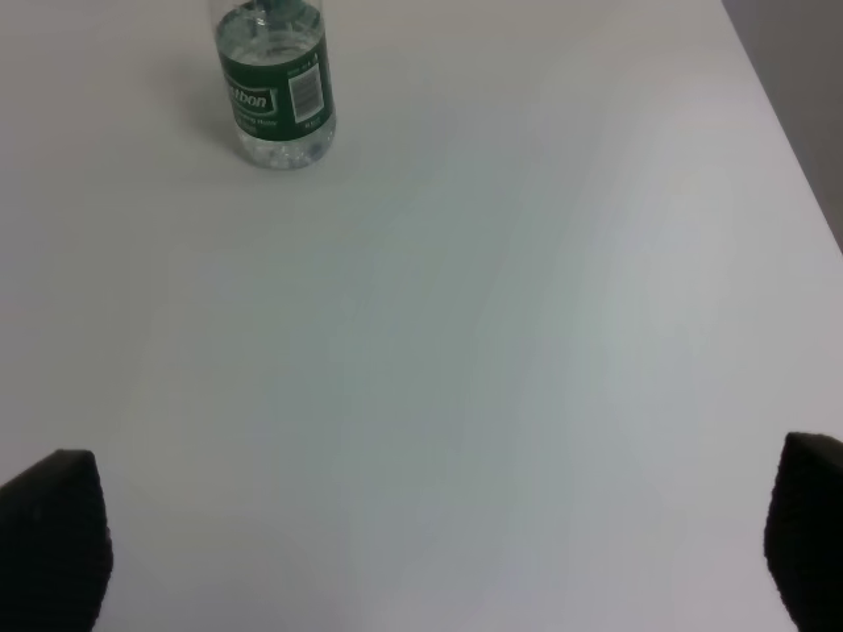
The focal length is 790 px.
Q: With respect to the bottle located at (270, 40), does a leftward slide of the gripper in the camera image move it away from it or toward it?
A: Toward it
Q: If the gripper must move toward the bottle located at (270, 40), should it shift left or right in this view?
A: Left
